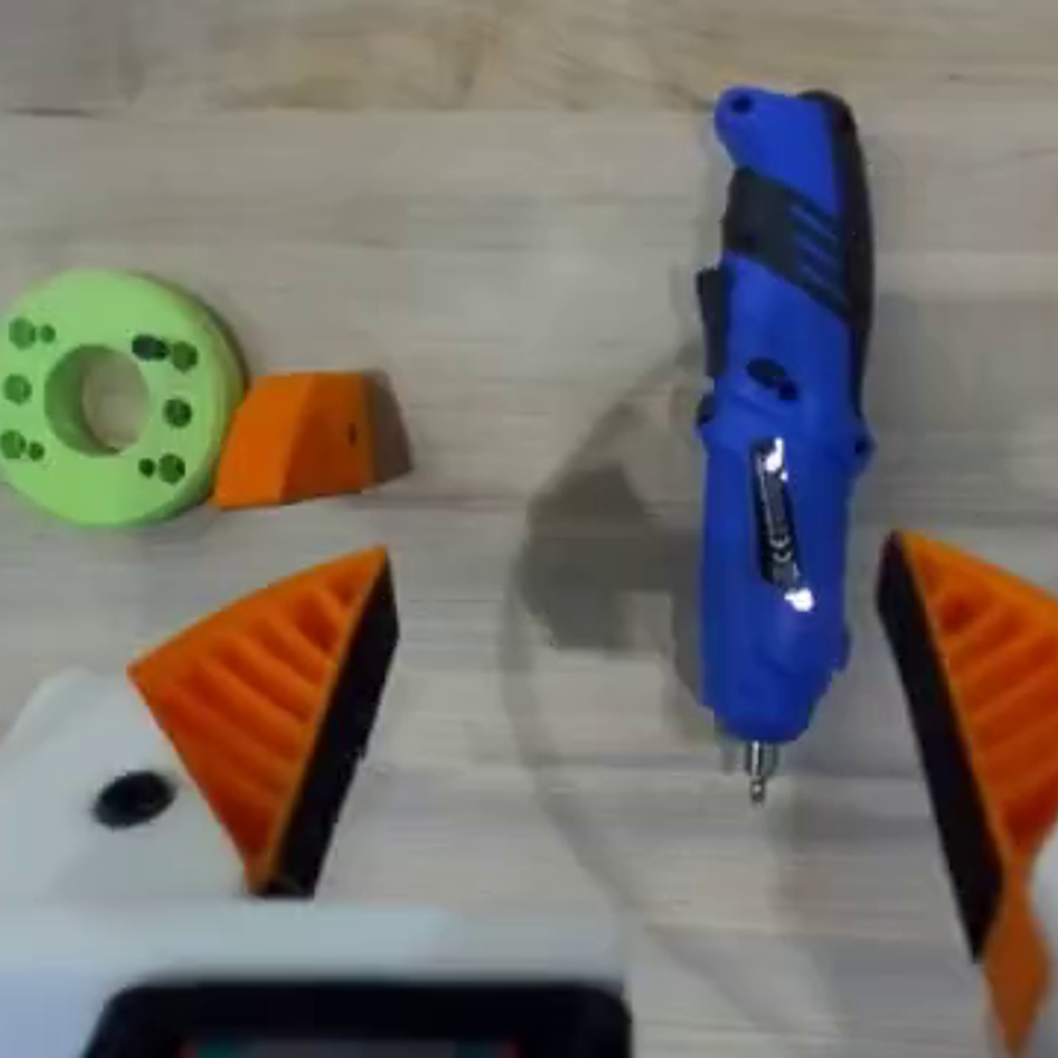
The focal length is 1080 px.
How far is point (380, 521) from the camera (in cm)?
38.0
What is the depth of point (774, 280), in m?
0.326
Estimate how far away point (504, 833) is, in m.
0.386
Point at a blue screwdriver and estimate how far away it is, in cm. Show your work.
Pixel: (783, 292)
Opposite edges: (784, 95), (784, 742)
Apparent size = 742 − 95 = 647 px
Real size ≈ 19.8 cm
Depth = focal length × real size / apparent size = 1080 × 19.8 / 647 = 33.1 cm
